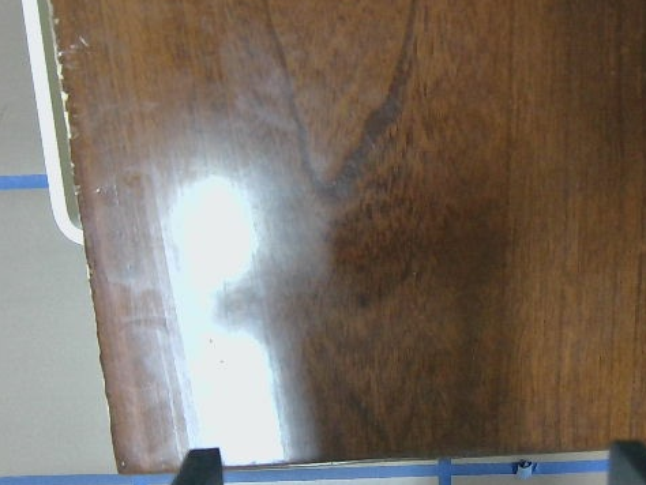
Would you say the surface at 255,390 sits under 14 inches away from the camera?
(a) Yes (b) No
a
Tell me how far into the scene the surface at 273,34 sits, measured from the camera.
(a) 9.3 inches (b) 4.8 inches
a
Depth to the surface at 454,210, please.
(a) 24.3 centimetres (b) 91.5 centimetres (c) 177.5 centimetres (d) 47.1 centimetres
a
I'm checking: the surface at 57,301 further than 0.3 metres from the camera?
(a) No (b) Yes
b
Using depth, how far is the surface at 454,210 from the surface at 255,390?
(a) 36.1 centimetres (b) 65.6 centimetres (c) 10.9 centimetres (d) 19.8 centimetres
c
